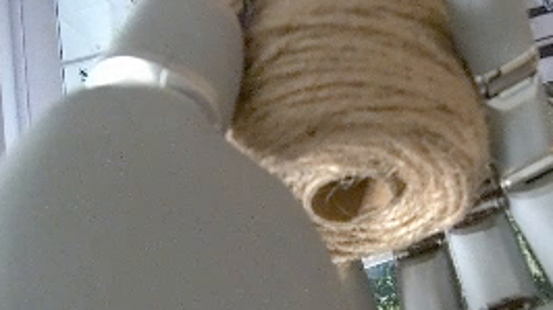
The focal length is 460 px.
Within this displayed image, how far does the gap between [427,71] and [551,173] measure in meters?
0.038

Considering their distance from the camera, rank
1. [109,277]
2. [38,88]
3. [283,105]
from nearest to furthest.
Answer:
[109,277]
[283,105]
[38,88]

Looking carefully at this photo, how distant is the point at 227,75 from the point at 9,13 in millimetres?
738

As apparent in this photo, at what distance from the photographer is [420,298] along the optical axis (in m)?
0.125

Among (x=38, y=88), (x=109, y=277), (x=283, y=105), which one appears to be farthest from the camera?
(x=38, y=88)

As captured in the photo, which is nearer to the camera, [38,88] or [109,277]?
[109,277]

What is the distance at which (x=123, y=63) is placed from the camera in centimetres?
8.1

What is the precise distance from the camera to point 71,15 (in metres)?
0.687

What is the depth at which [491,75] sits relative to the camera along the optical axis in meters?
0.100

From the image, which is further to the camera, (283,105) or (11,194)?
(283,105)

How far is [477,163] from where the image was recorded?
97mm

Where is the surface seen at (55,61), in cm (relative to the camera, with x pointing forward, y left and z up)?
(66.8, 27.6, 10.4)

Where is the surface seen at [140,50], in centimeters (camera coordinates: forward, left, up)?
(8.2, 2.1, 1.5)

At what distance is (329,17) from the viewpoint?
9.8cm

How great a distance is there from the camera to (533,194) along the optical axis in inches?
3.94

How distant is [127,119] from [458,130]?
0.212 feet

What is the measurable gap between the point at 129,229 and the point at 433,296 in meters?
0.096

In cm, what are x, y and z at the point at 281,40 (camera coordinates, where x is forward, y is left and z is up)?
(9.9, -0.2, 2.1)

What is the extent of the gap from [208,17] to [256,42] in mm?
13

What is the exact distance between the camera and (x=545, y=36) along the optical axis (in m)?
0.493

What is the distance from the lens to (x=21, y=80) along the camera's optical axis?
0.676 meters
